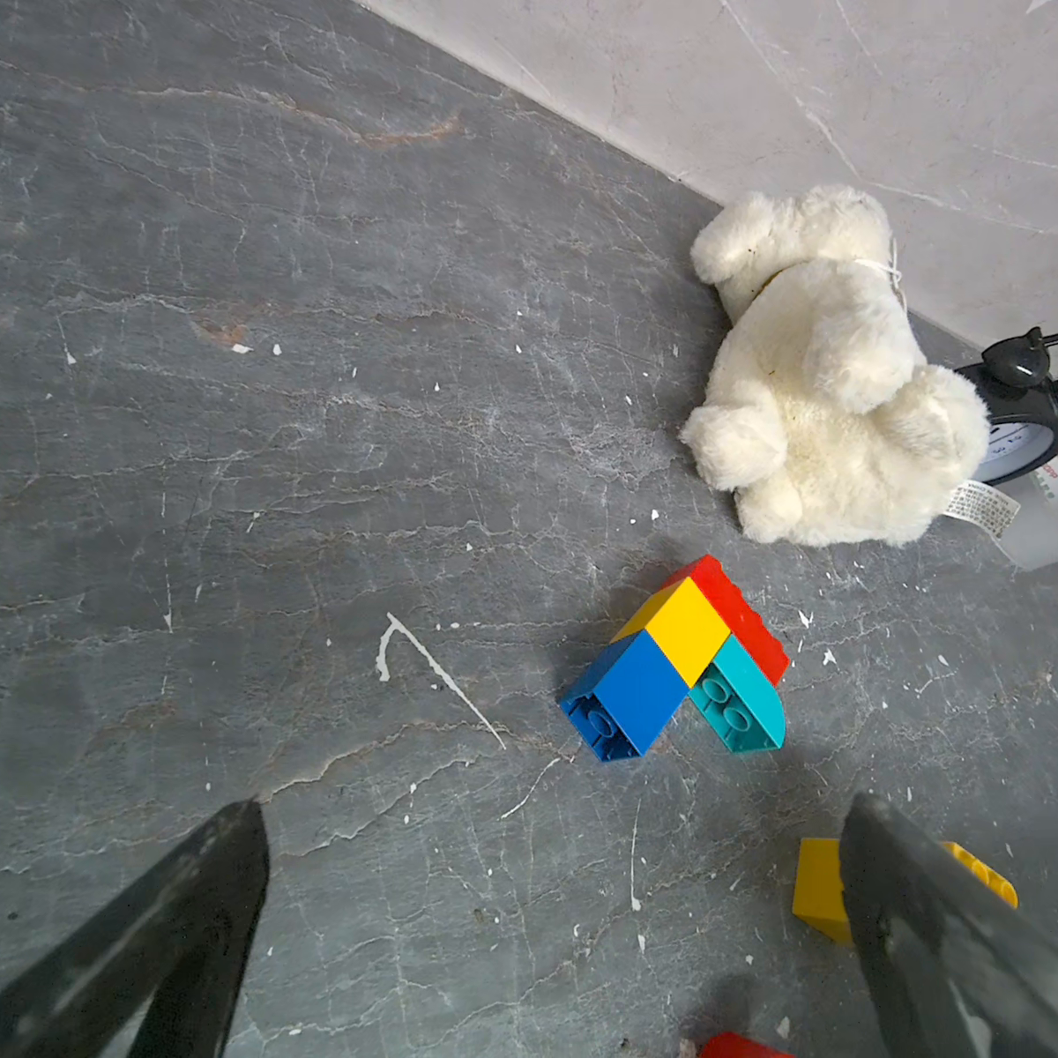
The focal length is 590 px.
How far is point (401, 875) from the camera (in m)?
0.209
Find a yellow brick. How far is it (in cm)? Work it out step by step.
Position in the image: (681, 619)
Edges: (644, 603), (713, 657)
Apparent size = √((713 - 644)² + (657 - 603)²) = 88 px
True size ≈ 3.8 cm
Distance from the camera = focal length · true size / apparent size = 590 · 3.8 / 88 = 25.5 cm
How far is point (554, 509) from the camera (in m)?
0.300
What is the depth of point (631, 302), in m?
0.395
